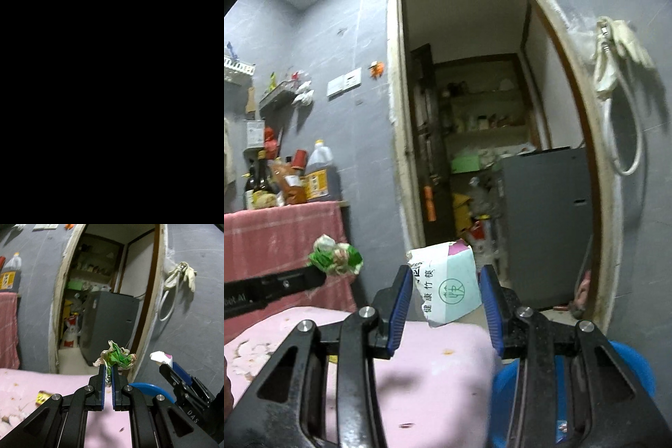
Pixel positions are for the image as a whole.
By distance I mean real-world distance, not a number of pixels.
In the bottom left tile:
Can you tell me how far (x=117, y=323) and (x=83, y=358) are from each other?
0.644 meters

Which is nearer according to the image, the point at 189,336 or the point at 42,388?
the point at 42,388

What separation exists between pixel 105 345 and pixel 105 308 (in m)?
0.406

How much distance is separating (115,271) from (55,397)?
2.063 meters

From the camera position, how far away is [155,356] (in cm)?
16.6

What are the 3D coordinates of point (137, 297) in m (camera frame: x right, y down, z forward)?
(0.325, -0.499, 1.265)

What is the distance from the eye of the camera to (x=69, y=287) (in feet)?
4.695

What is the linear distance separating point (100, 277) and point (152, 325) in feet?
4.702

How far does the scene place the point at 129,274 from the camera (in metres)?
1.464

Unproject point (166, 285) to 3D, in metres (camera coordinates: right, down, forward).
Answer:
(0.390, -0.359, 0.617)

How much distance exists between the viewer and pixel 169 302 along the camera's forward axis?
0.761 metres

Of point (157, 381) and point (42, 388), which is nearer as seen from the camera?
point (42, 388)

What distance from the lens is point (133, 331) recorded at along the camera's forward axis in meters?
1.254

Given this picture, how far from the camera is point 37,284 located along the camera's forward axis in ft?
1.405

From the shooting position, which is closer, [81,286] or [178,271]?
[178,271]

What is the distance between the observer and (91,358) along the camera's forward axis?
1165mm

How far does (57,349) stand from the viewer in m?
0.682
